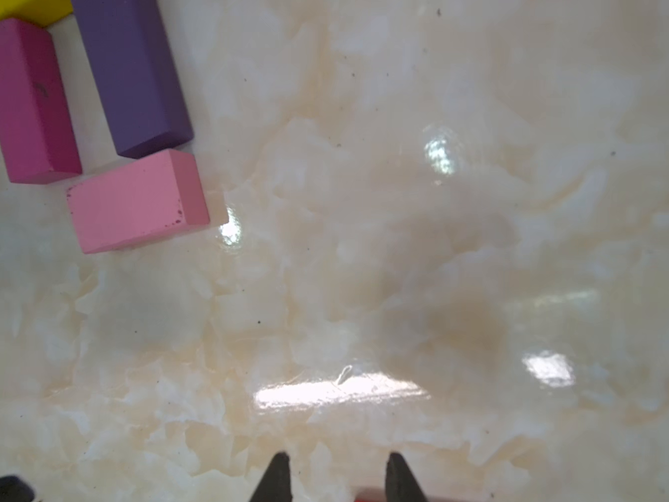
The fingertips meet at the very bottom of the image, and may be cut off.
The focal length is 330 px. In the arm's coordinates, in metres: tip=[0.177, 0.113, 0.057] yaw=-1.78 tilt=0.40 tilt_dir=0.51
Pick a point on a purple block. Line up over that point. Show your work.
Purple block: pixel (120, 26)
Going straight down, the gripper lands at: (379, 395)
Error right in the image: about -0.102 m
Error up in the image: about 0.138 m
Image right, in the arm's axes = (cos(yaw), sin(yaw)) = (cos(-1.78), sin(-1.78)) = (-0.208, -0.978)
Image up, in the arm's axes = (-sin(yaw), cos(yaw)) = (0.978, -0.208)
Move = error right * image right + error up * image up = -0.102 * (-0.208, -0.978) + 0.138 * (0.978, -0.208) = (0.156, 0.071) m
Target = tip + move = (0.177, 0.113) + (0.156, 0.071) = (0.333, 0.184) m
Length of the move = sqrt(0.156^2 + 0.071^2) = 0.171 m
Already lined up (within 0.02 m)? 0.171 >= 0.02, so no
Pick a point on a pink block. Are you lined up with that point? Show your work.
Pink block: pixel (14, 46)
Going straight down, the gripper lands at: (379, 395)
Error right in the image: about -0.161 m
Error up in the image: about 0.138 m
Image right, in the arm's axes = (cos(yaw), sin(yaw)) = (cos(-1.78), sin(-1.78)) = (-0.208, -0.978)
Image up, in the arm's axes = (-sin(yaw), cos(yaw)) = (0.978, -0.208)
Move = error right * image right + error up * image up = -0.161 * (-0.208, -0.978) + 0.138 * (0.978, -0.208) = (0.168, 0.129) m
Target = tip + move = (0.177, 0.113) + (0.168, 0.129) = (0.345, 0.242) m
Length of the move = sqrt(0.168^2 + 0.129^2) = 0.212 m
Lined up (within 0.02 m)? 0.212 >= 0.02, so no
